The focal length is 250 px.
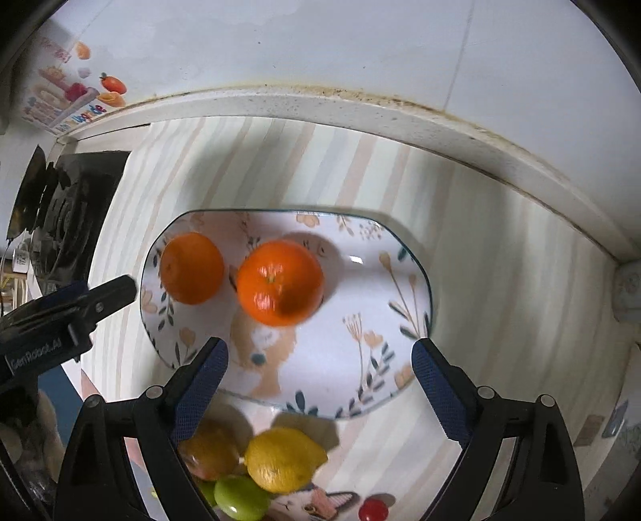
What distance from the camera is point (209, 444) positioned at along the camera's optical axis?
0.168 metres

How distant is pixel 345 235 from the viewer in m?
0.192

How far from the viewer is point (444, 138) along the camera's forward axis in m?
0.179

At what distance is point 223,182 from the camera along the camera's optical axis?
242 mm

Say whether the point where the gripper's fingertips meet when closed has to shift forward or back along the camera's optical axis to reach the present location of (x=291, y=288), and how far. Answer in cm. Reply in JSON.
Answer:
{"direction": "forward", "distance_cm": 3.0}

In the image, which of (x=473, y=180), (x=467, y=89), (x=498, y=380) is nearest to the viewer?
(x=467, y=89)

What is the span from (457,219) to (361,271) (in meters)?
0.102

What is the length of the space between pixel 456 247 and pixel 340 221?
105 millimetres

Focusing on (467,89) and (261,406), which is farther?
(261,406)

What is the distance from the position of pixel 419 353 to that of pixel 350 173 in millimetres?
173

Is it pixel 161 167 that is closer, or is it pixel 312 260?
pixel 312 260

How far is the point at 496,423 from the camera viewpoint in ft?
0.163

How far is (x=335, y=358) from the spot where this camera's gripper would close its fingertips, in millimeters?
73

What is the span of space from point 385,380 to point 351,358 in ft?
0.109

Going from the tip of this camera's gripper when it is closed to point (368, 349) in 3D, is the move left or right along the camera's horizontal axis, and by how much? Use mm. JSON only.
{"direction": "right", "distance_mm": 38}

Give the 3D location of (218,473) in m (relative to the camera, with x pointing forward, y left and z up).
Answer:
(0.161, 0.094, -0.189)

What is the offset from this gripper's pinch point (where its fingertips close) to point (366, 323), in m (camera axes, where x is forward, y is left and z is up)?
(0.063, -0.037, -0.004)

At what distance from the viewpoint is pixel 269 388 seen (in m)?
0.189

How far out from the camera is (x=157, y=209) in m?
0.259

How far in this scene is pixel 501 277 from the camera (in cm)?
18.0

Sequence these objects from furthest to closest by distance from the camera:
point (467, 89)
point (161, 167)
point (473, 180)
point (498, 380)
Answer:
point (161, 167), point (473, 180), point (498, 380), point (467, 89)

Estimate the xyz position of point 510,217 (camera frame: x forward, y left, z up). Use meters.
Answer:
(0.182, -0.186, 0.054)

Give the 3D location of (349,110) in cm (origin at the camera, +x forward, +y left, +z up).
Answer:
(19.3, -2.8, 15.1)

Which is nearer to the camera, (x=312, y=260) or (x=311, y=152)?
(x=312, y=260)

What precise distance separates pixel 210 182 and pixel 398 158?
20.0cm

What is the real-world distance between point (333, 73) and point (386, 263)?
0.171 meters

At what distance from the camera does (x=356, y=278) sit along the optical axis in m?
0.198
